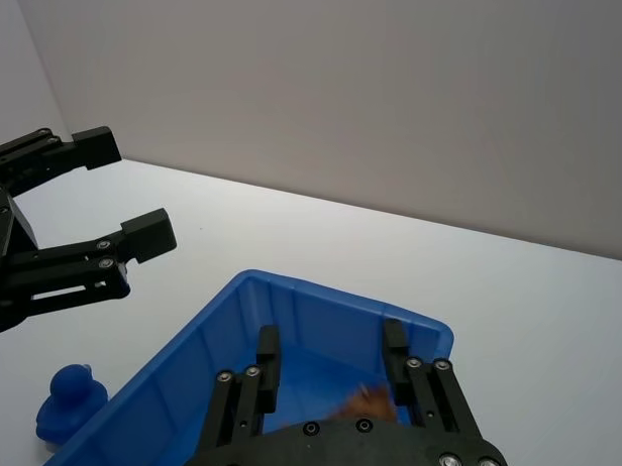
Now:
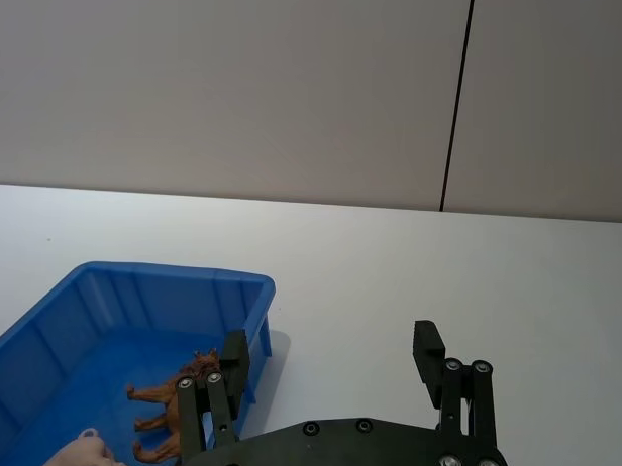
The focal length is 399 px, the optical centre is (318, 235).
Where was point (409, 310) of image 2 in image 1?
[602, 388]
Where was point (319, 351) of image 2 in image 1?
[487, 417]
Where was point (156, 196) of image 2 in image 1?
[300, 198]
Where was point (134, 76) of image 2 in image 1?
[302, 76]
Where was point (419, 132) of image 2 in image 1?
out of view
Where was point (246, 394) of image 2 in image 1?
hidden
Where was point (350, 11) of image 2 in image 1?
[570, 14]
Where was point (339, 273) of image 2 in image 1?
[506, 321]
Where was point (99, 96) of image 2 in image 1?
[264, 94]
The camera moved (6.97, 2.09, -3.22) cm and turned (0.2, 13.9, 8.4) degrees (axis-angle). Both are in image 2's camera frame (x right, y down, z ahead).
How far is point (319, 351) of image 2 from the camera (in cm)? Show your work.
In image 1: (487, 417)
Lens distortion: small
With the camera's turn undone = (487, 417) rotated by (-0.2, -13.9, -8.4) degrees = (404, 387)
Shift in x = 404 - 319 = 85 px
Pixels from centre = 404 - 318 = 86 px
Depth = (focal length * move right - pixels from centre * move ahead) / shift = (399 * 6.97 - 86 * (-3.22)) / 85 = (2781.03 - (-276.92)) / 85 = 3057.95 / 85 = 36.0 cm
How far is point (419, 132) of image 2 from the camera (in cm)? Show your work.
In image 1: out of view, so can't triangulate
Depth by eye: about 48.9 cm
